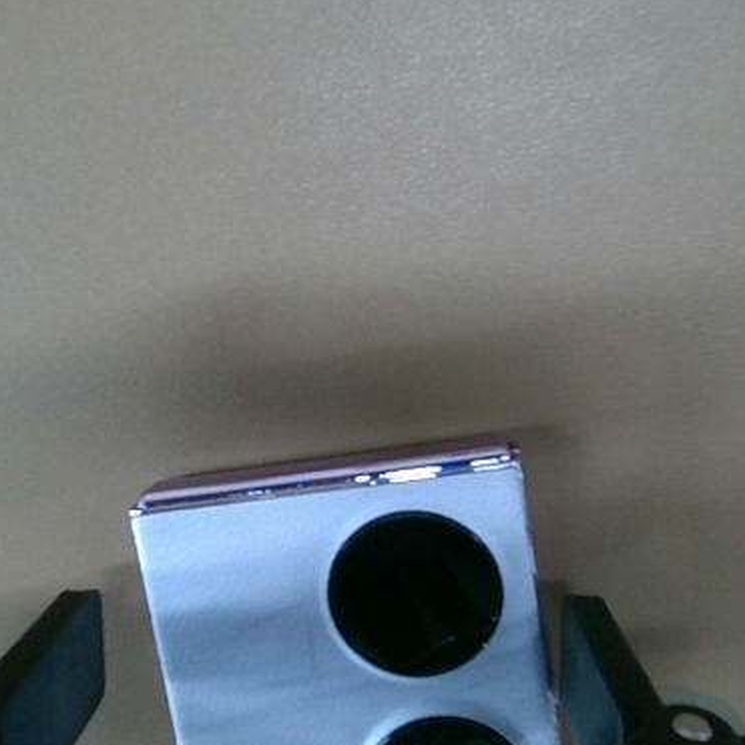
Question: What side-to-side motion aligns the claw with the square lavender phone? Tell me briefly.
Answer: 0.4 centimetres right.

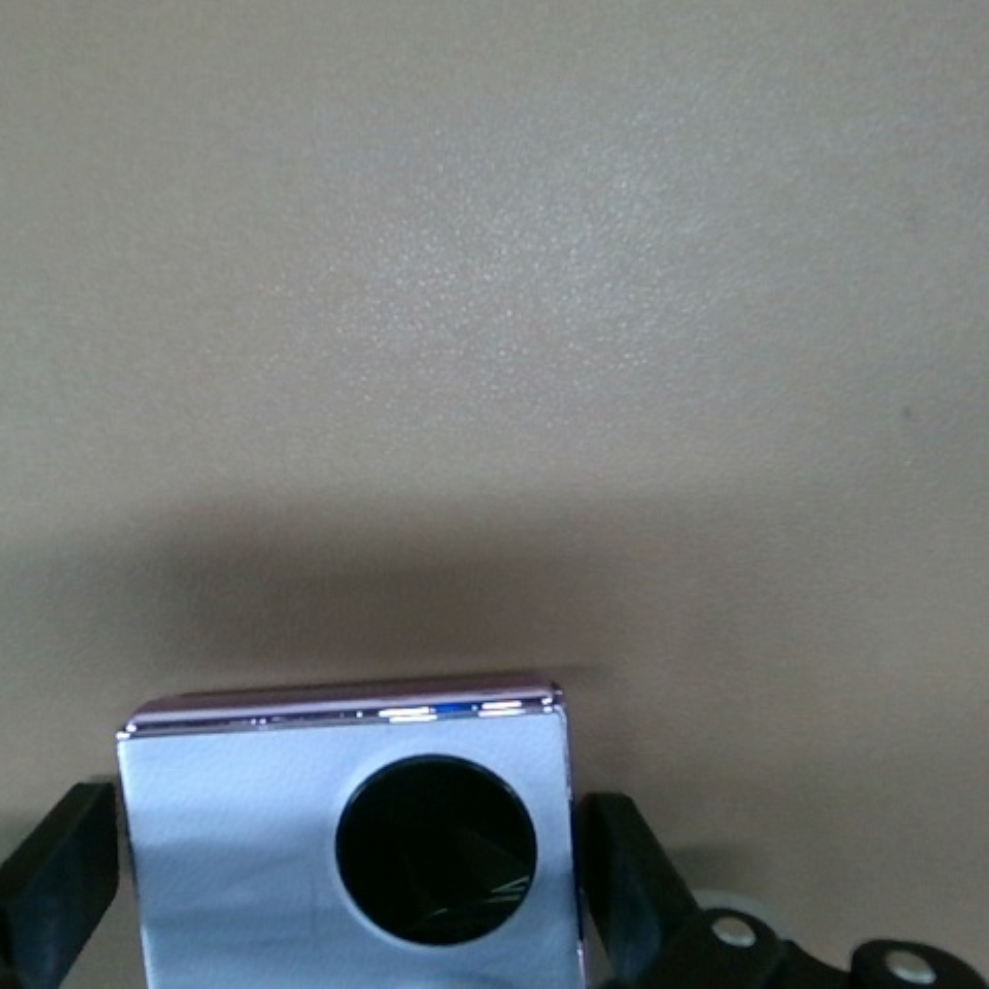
Question: What side-to-side motion aligns the claw with the lavender phone at pixel <235, 847>? Tell me briefly.
Answer: 1.7 centimetres left.

